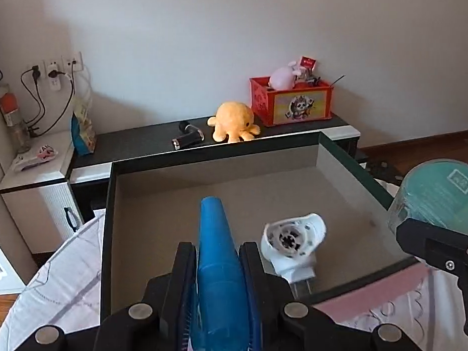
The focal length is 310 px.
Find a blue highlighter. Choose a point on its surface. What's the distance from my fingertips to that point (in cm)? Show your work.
Where the fingertips would meet: pixel (213, 252), depth ~ 13.1 cm
Blue highlighter: pixel (219, 325), depth ~ 8.1 cm
Forward = object depth - fingertip depth = 8.1 - 13.1 = -5.0 cm
Right of the fingertips ~ 0.2 cm
Down from the fingertips ~ 0.9 cm
Distance = sqrt(forward**2 + right**2 + down**2) = sqrt((-5.0)**2 + 0.2**2 + 0.9**2) = 5.1 cm
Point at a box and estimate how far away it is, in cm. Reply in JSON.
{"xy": [300, 103], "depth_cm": 125.6}
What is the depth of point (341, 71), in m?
1.458
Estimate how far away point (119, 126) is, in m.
1.344
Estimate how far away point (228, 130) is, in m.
1.156
